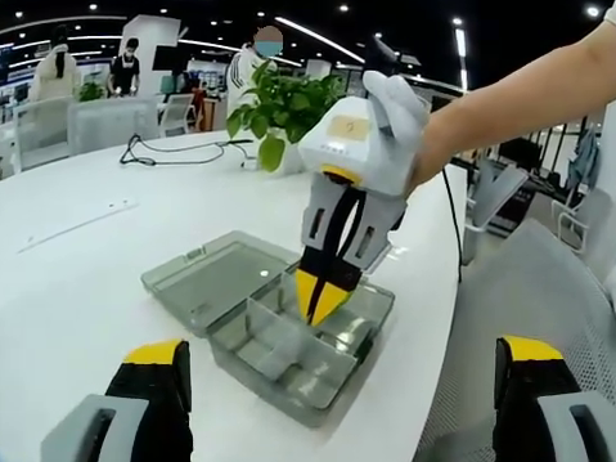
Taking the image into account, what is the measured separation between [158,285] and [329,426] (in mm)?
217

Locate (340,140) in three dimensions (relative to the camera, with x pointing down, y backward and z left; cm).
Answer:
(-5.3, -15.2, -1.8)

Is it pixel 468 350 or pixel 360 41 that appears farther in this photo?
pixel 360 41

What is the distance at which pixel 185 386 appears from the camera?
84 mm

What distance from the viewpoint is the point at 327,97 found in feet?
2.125

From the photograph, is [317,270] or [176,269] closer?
[317,270]

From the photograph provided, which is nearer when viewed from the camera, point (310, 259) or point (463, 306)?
point (310, 259)

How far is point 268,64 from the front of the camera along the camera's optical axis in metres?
0.666

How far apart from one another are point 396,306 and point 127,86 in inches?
167.42

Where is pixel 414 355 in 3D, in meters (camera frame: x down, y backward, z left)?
(0.137, -0.254, -0.112)

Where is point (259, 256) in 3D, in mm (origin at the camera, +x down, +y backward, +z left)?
(33, -345, 63)

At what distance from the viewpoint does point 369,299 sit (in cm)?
28.6

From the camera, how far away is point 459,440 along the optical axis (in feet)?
0.507

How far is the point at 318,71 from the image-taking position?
5.164 m

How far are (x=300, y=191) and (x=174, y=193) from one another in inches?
11.67

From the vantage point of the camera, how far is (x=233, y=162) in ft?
2.589

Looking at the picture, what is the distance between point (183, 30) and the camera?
4.029 metres

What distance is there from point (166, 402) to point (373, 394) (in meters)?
0.205

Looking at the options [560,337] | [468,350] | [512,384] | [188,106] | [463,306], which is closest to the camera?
[512,384]

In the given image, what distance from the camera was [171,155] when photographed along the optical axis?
2.600 ft

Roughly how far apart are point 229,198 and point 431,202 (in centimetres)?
56.0

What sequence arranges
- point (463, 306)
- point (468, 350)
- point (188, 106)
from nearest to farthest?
point (468, 350)
point (463, 306)
point (188, 106)

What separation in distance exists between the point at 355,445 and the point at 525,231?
0.348 metres
